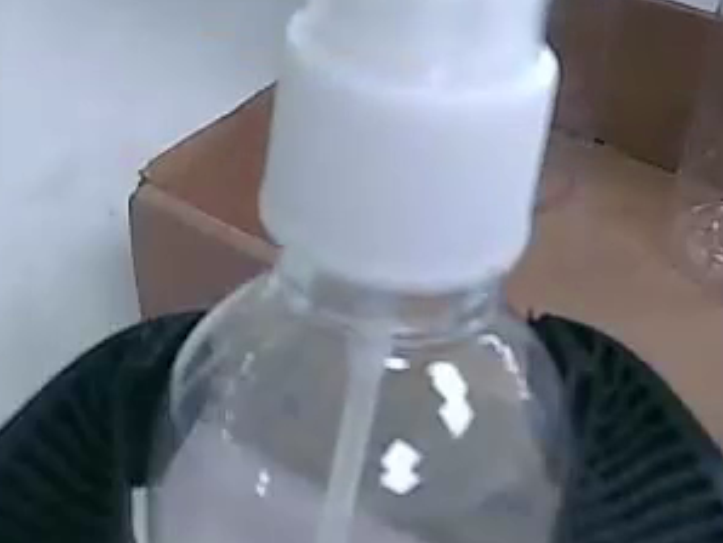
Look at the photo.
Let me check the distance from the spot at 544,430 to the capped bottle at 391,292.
2.4 centimeters
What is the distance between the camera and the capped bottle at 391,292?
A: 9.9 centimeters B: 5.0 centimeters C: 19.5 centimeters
A
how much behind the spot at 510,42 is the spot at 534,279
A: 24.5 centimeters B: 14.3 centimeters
A
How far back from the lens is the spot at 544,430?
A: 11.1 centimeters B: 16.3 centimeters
A
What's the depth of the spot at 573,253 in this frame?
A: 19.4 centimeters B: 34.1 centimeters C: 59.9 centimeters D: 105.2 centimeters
B
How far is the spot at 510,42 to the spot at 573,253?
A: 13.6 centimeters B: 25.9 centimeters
B
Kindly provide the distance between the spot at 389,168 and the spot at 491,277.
1.7 centimeters
